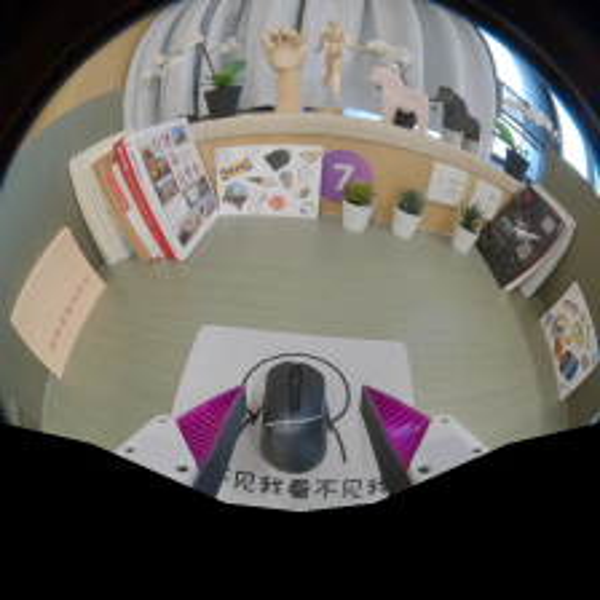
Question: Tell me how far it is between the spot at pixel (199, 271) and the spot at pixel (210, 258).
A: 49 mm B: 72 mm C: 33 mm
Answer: C

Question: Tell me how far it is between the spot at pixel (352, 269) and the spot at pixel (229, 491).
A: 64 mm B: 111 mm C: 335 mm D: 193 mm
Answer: C

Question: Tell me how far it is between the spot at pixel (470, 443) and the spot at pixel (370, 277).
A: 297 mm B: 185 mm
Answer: A

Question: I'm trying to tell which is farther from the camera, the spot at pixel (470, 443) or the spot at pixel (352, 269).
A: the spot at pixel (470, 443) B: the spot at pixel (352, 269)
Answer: B

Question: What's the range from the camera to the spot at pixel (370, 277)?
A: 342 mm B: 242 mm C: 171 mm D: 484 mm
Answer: A

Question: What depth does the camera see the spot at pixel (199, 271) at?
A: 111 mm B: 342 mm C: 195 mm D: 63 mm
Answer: B

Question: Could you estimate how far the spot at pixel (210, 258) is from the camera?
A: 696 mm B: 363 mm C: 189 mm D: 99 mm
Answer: B

